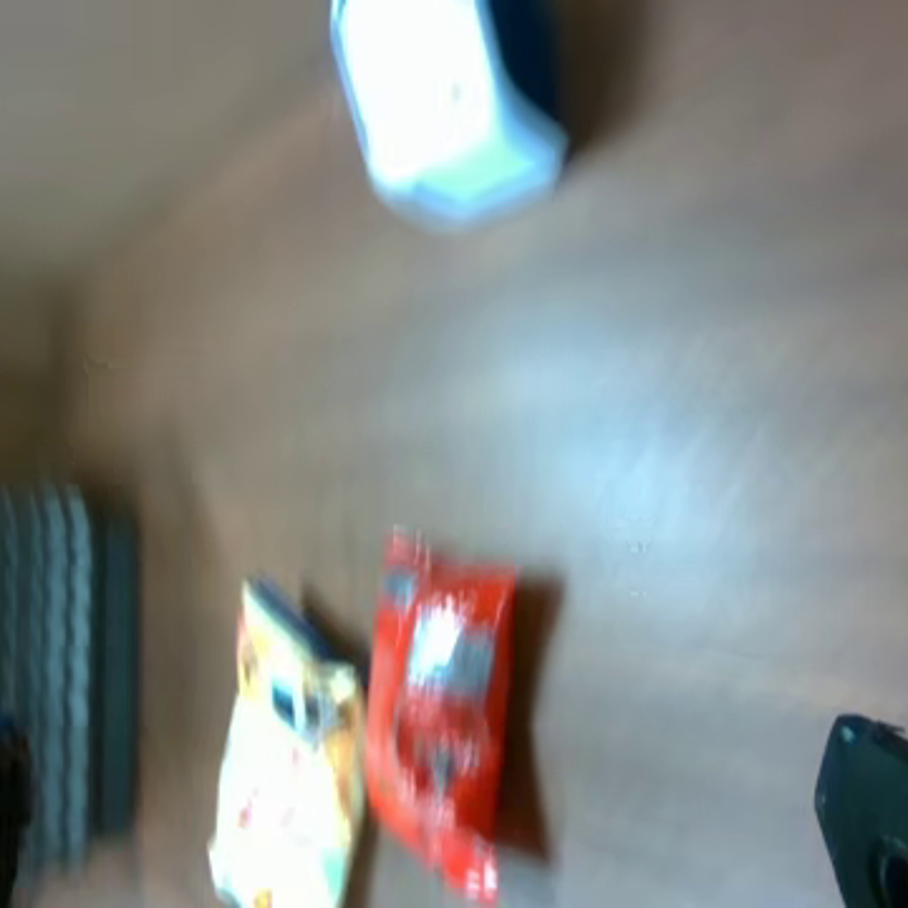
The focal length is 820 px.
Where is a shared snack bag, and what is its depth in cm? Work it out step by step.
Position in the image: (442, 634)
Endpoints: (428, 860), (447, 563)
Apparent size = √((447 − 428)² + (860 − 563)²) = 298 px
True size ≈ 15.5 cm
Depth = focal length × true size / apparent size = 820 × 15.5 / 298 = 42.7 cm
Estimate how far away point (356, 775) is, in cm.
47.8
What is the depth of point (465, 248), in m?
0.451
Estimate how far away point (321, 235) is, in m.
0.567
